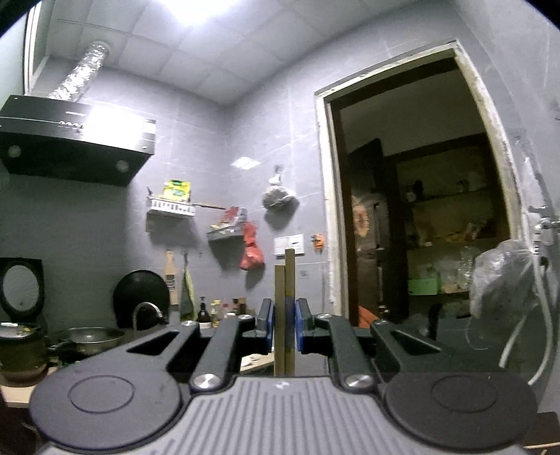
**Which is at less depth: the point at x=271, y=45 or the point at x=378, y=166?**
In the depth comparison of the point at x=271, y=45 and the point at x=378, y=166, the closer one is the point at x=271, y=45.

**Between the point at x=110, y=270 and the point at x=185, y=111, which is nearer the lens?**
Checking the point at x=185, y=111 against the point at x=110, y=270, the one with less depth is the point at x=110, y=270.

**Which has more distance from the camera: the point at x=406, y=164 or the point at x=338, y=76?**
Of the point at x=338, y=76 and the point at x=406, y=164, the one with the larger depth is the point at x=406, y=164.

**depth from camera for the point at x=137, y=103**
The point at x=137, y=103 is at a depth of 4.0ft.

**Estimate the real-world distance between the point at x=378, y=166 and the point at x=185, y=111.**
distance from the point at x=378, y=166 to the point at x=185, y=111 is roughly 4.6ft

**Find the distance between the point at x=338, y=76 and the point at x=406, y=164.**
distance from the point at x=338, y=76 to the point at x=406, y=164 is roughly 4.2ft

